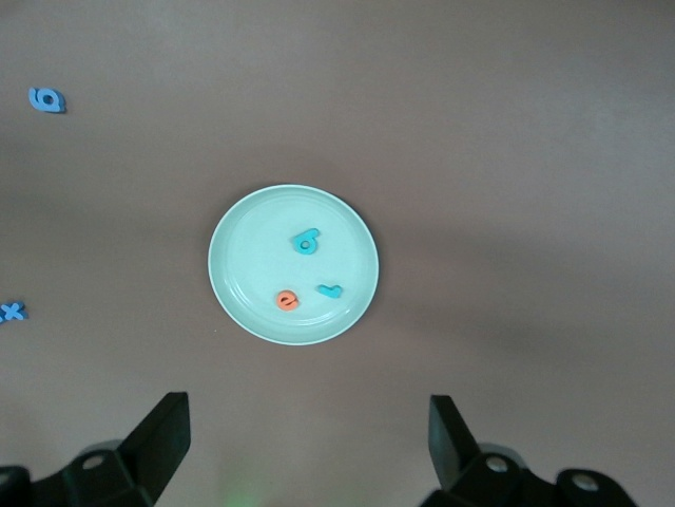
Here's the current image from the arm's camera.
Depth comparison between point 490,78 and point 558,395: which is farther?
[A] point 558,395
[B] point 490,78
A
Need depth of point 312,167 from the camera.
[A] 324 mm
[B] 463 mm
B
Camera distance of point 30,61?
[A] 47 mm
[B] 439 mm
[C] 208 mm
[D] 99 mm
B
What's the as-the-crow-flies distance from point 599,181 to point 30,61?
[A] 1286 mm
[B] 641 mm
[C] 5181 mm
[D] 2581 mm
B
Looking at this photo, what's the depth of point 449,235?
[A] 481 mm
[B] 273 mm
A
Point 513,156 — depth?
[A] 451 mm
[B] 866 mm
A
